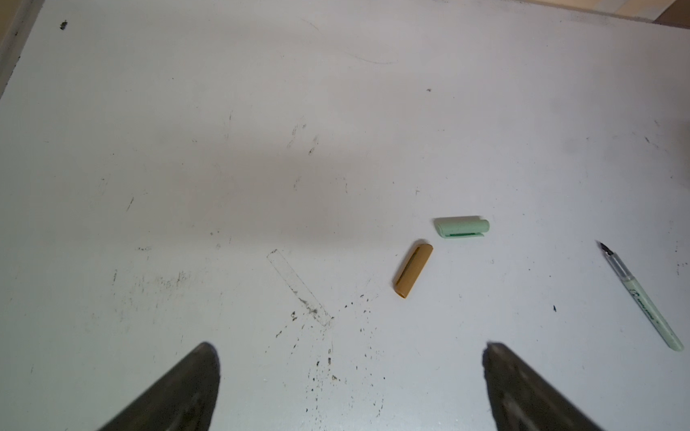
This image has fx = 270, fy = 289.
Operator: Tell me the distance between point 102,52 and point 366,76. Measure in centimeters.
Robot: 30.3 cm
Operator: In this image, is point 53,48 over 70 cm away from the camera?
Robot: No
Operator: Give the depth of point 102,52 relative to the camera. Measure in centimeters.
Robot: 30.9 cm
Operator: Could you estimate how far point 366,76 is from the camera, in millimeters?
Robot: 338 mm
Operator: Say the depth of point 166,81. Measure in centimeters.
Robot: 30.8 cm
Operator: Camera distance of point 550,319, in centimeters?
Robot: 28.4 cm
